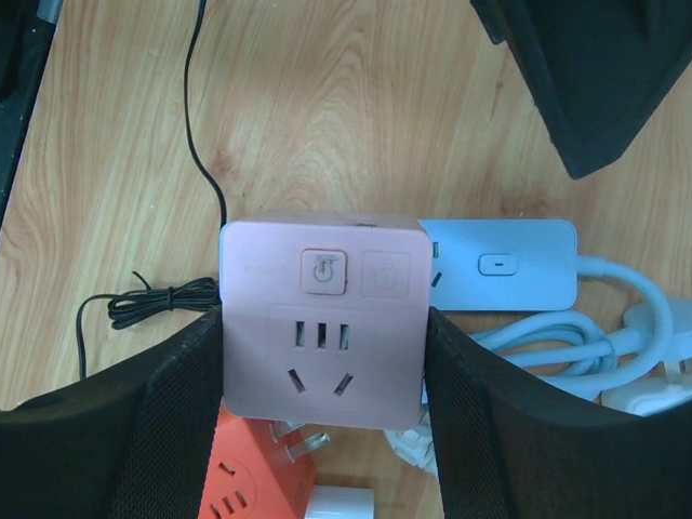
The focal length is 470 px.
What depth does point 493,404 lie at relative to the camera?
3.02 inches

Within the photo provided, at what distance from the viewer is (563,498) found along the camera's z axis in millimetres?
58

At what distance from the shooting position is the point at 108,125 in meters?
0.261

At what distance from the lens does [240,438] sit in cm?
19.7

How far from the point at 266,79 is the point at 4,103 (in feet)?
0.501

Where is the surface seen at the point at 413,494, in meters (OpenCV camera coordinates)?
(0.037, 0.128, 0.253)

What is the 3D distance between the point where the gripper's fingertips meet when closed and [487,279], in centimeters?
10.5

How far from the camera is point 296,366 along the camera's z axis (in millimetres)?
130

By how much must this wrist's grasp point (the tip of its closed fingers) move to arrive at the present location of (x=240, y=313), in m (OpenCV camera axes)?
(-0.023, -0.004, -0.019)

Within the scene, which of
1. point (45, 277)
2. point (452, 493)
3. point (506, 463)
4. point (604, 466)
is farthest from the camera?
point (45, 277)

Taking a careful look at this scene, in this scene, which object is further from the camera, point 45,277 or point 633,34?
point 45,277

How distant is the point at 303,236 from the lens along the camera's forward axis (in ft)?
0.415

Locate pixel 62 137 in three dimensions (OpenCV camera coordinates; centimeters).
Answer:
(-16.2, -7.0, 26.3)

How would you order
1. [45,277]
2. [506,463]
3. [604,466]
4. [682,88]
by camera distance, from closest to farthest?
1. [604,466]
2. [506,463]
3. [682,88]
4. [45,277]

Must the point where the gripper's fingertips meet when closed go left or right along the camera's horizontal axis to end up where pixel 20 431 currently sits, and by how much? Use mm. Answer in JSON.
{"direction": "left", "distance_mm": 30}

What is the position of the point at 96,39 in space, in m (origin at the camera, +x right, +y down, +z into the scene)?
(-0.142, -0.125, 0.261)

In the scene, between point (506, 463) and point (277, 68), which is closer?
point (506, 463)

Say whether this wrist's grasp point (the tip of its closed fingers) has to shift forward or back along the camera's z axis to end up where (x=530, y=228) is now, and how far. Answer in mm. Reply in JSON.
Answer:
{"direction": "forward", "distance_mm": 73}

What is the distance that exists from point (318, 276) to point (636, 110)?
3.34 inches

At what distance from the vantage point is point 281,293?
128 mm

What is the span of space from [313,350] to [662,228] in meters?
0.215

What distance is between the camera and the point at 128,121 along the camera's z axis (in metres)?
0.261

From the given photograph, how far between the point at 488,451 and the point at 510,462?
0.41 inches

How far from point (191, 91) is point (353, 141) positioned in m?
0.095

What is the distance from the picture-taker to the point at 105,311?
0.262m

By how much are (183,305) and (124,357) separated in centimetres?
5.1

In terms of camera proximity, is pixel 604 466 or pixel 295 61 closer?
pixel 604 466
